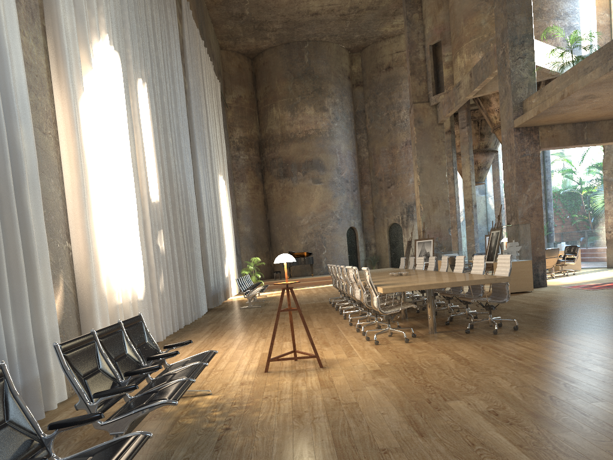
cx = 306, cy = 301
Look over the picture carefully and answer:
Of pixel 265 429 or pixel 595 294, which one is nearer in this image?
pixel 265 429

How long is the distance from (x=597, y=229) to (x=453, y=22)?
21.5 metres

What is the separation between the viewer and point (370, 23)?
23.9 m

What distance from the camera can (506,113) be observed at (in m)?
12.8

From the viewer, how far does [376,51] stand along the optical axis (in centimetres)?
2612

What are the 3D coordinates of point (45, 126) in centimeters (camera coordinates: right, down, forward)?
(-271, -181, 545)

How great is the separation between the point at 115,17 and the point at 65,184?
3.44 m

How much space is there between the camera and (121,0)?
321 inches

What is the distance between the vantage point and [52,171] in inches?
217

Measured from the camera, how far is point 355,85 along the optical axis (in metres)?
27.3

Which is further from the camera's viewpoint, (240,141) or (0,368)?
(240,141)

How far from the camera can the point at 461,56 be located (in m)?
16.6

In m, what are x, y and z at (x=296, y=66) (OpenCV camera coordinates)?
(-0.47, -11.29, 25.28)

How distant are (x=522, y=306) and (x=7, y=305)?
829 cm

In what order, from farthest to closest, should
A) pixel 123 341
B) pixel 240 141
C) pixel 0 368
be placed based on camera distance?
pixel 240 141
pixel 123 341
pixel 0 368

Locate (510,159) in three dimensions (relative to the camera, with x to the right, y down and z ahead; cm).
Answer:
(498, -346, 1280)

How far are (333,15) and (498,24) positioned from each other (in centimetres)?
1204

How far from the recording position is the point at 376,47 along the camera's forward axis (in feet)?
85.6

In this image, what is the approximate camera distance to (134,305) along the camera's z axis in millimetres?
7335

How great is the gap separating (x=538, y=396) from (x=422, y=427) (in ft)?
3.61

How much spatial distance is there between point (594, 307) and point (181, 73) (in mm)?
10517

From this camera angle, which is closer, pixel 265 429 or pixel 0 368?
pixel 0 368

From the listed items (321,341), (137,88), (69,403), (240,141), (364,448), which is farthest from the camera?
(240,141)
